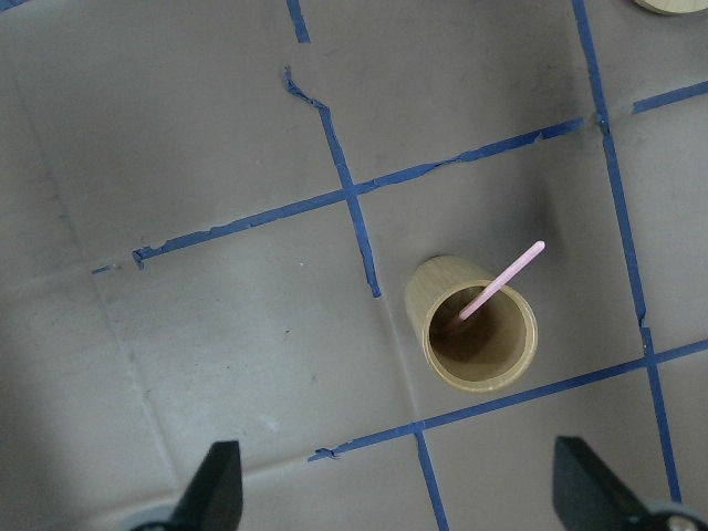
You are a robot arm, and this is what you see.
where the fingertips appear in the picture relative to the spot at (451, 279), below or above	below
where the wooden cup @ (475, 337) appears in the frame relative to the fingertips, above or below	above
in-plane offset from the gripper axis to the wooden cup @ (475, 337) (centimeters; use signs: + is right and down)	9.1, 3.3
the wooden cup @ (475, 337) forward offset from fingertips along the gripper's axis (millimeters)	288
